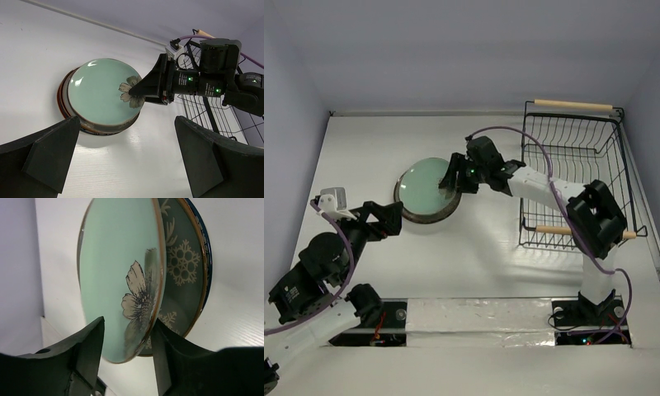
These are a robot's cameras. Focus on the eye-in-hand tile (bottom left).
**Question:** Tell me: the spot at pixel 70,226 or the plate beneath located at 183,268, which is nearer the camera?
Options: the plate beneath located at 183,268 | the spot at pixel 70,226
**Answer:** the plate beneath located at 183,268

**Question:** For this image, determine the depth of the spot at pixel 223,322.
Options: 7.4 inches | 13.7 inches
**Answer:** 7.4 inches

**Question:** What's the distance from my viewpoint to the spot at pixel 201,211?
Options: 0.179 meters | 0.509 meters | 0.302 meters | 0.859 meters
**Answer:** 0.179 meters

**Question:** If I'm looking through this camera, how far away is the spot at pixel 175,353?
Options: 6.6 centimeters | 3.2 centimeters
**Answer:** 6.6 centimeters

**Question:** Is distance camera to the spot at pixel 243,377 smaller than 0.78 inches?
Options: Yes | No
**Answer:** No

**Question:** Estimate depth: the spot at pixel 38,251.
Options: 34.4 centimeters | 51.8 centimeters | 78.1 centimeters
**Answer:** 51.8 centimeters

